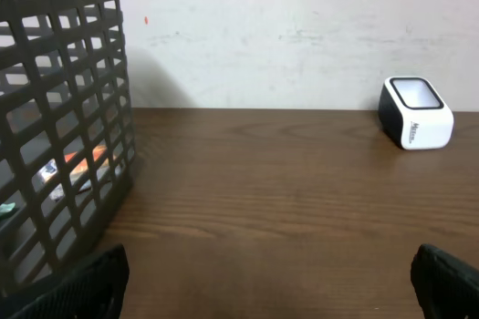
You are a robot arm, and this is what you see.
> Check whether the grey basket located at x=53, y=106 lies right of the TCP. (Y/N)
N
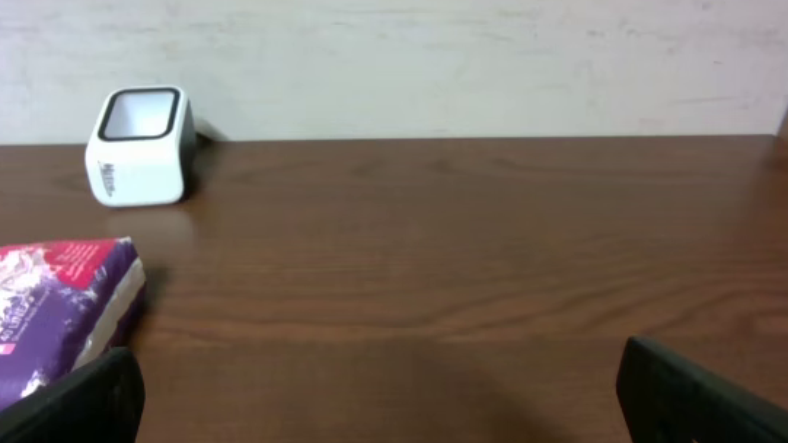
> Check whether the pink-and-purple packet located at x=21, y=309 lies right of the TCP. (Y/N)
N
